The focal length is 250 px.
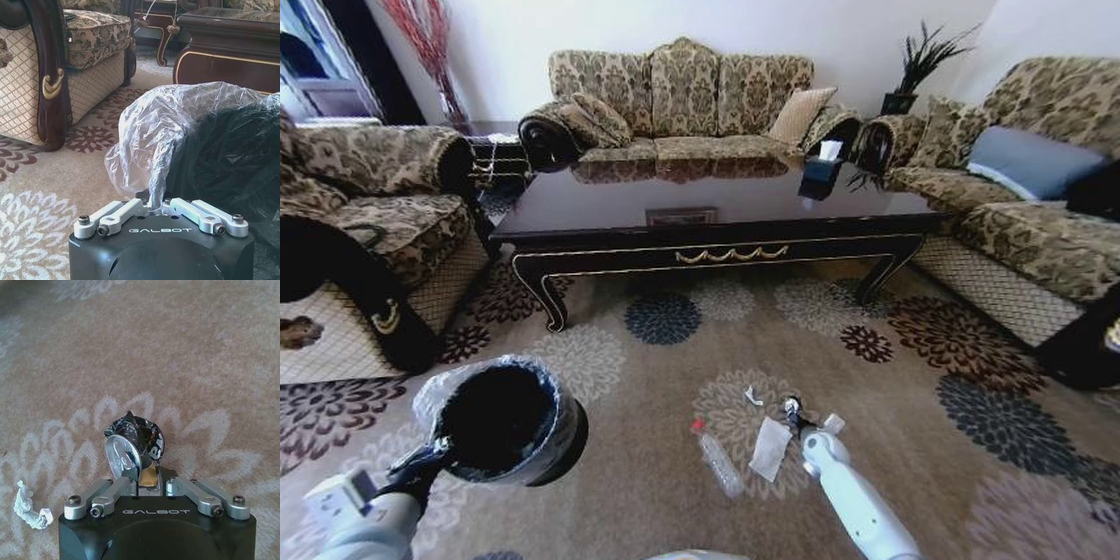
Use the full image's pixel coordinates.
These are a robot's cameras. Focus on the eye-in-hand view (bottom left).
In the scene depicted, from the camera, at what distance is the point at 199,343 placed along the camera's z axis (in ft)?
1.109

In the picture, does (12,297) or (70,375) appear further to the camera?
(12,297)

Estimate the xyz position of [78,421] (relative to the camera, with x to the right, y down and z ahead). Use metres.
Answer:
(-0.087, 0.002, 0.345)

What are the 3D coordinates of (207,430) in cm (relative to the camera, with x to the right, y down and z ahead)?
(7.1, 1.1, 25.8)

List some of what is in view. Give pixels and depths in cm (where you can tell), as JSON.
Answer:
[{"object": "crushed can", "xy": [133, 442]}, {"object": "carpet", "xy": [238, 360], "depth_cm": 29.3}]

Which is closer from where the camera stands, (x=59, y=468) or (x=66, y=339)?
(x=59, y=468)

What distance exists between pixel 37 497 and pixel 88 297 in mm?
485

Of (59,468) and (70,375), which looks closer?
(59,468)

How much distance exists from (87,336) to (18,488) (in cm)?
30.8

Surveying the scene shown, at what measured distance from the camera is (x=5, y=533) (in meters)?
0.282

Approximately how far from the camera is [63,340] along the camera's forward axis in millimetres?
507

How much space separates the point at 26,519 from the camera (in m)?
0.265

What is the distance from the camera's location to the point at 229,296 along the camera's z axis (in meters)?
0.363

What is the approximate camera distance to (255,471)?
21.7 centimetres

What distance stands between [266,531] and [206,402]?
0.462 ft

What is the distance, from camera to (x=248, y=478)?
0.216m

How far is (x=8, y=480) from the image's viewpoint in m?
0.333

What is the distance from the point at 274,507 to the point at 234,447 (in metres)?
0.062
